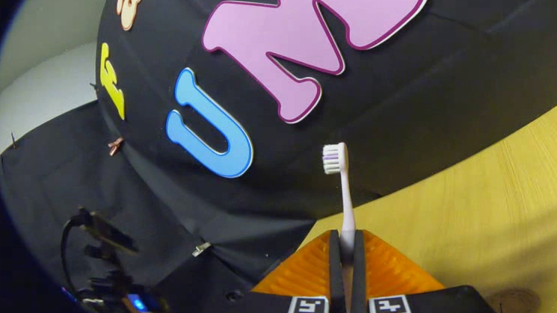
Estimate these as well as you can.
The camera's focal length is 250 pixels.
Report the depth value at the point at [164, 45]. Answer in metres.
Estimated at 0.491 m.
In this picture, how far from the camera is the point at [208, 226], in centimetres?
Somewhere near 100.7 cm.
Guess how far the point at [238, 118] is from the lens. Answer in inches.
About 20.8 in from the camera.
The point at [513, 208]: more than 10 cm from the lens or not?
yes
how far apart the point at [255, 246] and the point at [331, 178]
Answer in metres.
0.585 m
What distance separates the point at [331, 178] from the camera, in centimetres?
Approximately 55.6 cm.
